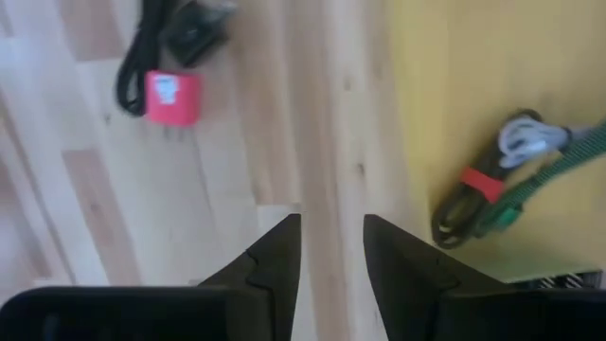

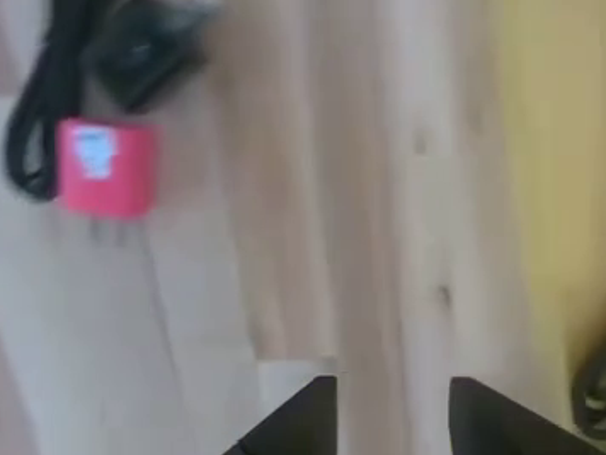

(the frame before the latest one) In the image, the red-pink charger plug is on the left.
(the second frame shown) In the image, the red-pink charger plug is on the left.
